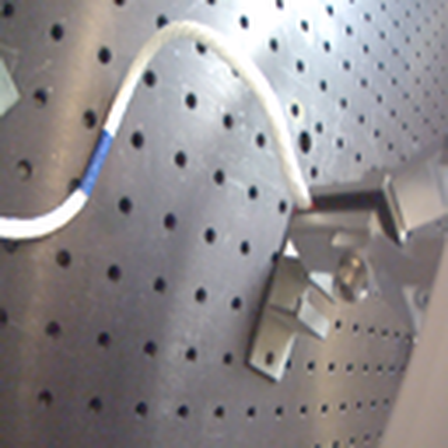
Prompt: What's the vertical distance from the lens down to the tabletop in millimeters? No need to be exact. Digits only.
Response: 164

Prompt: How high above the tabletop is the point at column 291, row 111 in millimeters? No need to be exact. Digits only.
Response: 0

